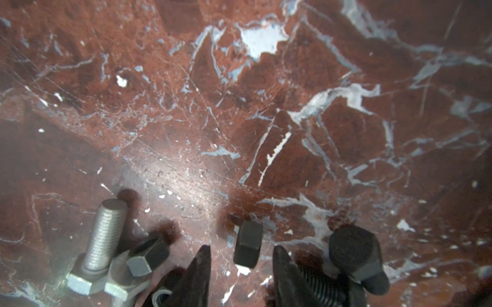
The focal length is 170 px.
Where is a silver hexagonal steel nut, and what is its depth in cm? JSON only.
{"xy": [149, 254], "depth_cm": 9.6}
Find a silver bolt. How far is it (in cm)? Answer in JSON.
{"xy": [111, 212], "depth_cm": 9.9}
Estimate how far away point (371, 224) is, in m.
0.10
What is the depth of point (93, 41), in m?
0.09
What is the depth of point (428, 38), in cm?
7.5
